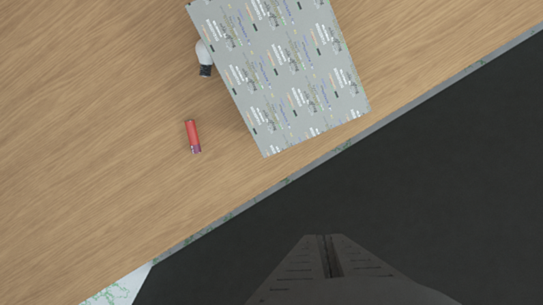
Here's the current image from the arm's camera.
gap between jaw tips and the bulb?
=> 381 mm, roughly.
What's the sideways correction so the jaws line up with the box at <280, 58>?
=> 19 mm to the left, approximately.
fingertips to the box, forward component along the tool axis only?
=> Around 297 mm forward.
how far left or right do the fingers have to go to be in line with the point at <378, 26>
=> Approximately 114 mm to the right.
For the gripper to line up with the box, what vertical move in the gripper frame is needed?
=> A correction of 38 mm up.
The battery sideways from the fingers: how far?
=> Maybe 148 mm to the left.
